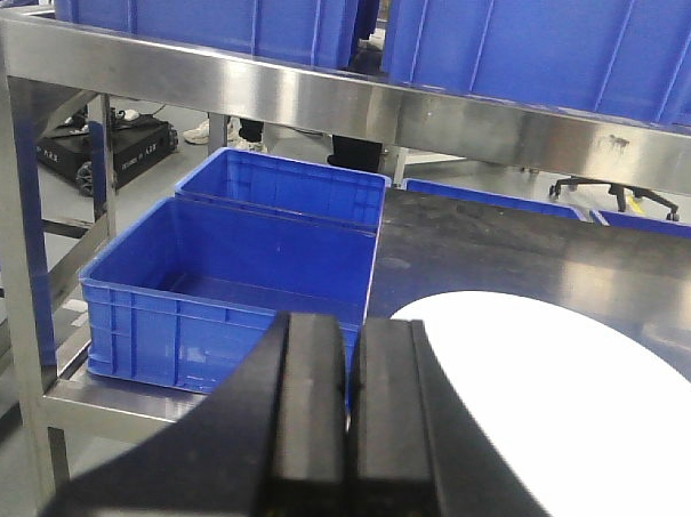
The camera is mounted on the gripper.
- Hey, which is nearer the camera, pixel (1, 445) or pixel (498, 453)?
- Pixel (498, 453).
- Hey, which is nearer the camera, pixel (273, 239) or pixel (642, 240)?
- Pixel (642, 240).
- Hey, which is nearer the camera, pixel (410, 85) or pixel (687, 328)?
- Pixel (687, 328).
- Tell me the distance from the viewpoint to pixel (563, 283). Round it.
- 0.47 m.
